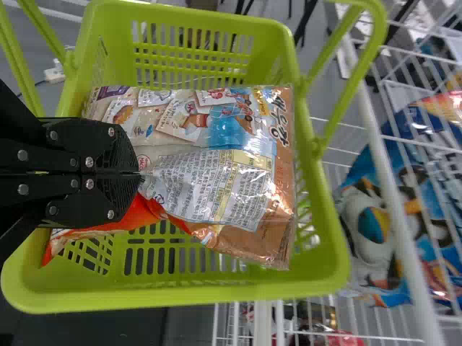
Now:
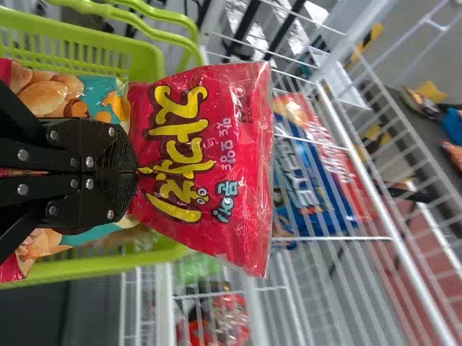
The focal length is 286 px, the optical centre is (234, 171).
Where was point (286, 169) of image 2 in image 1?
[456, 196]
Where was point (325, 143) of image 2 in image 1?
out of view
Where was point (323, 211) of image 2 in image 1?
out of view
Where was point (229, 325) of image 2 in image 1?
out of view
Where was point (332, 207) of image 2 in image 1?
out of view
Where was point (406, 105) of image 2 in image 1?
out of view
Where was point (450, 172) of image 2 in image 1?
out of view
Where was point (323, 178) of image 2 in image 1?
out of view
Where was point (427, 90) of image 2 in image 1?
out of view
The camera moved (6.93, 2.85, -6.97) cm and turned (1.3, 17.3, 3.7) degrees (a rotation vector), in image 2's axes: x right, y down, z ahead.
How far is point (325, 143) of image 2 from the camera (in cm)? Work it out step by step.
Match in image 1: out of view, so can't triangulate
Depth ≈ 47.3 cm
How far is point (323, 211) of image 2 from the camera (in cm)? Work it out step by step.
Match in image 1: out of view, so can't triangulate
Depth ≈ 44.0 cm
